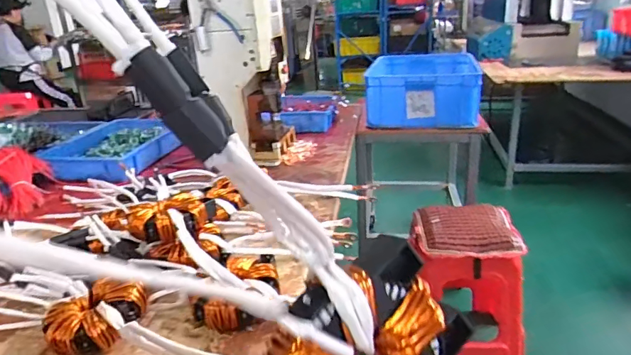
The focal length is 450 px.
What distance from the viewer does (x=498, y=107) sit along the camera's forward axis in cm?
270.1

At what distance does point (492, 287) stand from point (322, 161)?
605 mm

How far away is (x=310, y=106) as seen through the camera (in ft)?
5.400

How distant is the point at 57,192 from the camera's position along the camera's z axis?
113.4 centimetres

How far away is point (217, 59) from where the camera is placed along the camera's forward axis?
1204 mm

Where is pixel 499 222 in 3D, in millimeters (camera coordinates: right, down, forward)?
(547, 134, 1333)

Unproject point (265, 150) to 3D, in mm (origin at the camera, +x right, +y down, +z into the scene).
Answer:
(-143, -78, 1277)

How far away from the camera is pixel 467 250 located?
125.5 cm

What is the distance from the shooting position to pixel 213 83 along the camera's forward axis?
48.53 inches

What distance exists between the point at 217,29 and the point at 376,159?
161.6cm

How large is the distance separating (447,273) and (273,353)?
1.100 meters

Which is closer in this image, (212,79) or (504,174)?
(212,79)

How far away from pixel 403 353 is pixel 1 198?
1106 mm

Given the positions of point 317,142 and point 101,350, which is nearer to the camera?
point 101,350

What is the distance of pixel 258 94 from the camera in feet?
4.156

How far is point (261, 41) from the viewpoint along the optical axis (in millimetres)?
1185

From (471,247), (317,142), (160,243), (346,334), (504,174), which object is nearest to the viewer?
(346,334)

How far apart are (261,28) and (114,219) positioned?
0.611m

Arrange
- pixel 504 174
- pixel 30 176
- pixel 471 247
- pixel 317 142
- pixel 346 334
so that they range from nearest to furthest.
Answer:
pixel 346 334
pixel 30 176
pixel 471 247
pixel 317 142
pixel 504 174

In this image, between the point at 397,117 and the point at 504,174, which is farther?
the point at 504,174

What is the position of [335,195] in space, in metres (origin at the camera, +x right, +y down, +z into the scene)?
(0.047, 0.042, 1.045)

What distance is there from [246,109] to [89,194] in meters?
0.457

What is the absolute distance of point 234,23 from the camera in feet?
3.771
